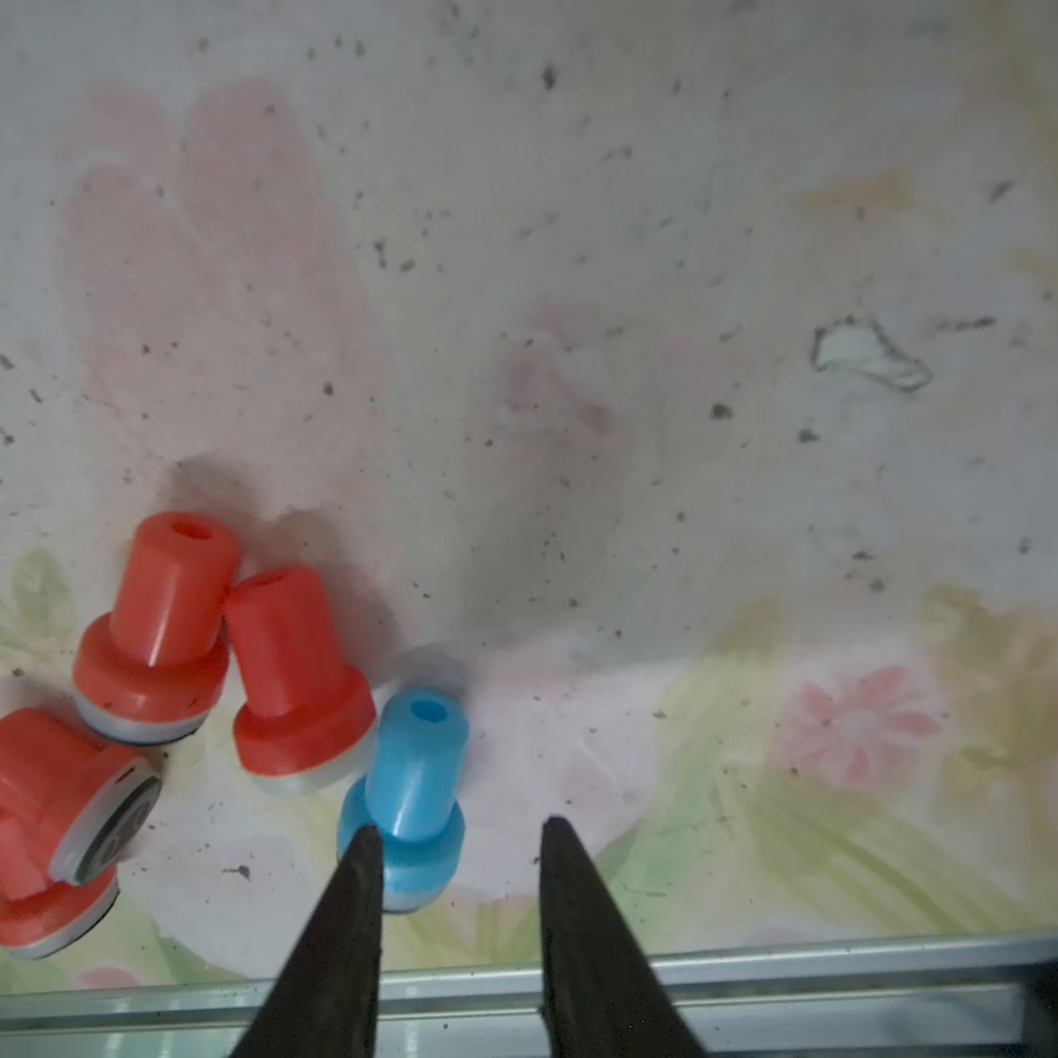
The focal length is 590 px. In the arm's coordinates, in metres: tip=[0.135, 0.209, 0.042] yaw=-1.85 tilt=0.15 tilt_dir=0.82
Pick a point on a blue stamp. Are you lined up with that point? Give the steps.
Blue stamp: pixel (412, 778)
Going straight down, the gripper lands at: (475, 745)
Offset right in the picture ≈ -0.011 m
Offset up in the picture ≈ -0.001 m
Picture right, in the arm's axes = (cos(yaw), sin(yaw)) = (cos(-1.85), sin(-1.85)) = (-0.276, -0.961)
Picture up, in the arm's axes = (-sin(yaw), cos(yaw)) = (0.961, -0.276)
Move = offset right * picture right + offset up * picture up = -0.011 * (-0.276, -0.961) + (-0.001) * (0.961, -0.276) = (0.002, 0.011) m
Target = tip + move = (0.135, 0.209) + (0.002, 0.011) = (0.137, 0.220) m
Distance to move = sqrt(0.002^2 + 0.011^2) = 0.011 m
Lined up (within 0.02 m)? 0.011 < 0.02, so yes
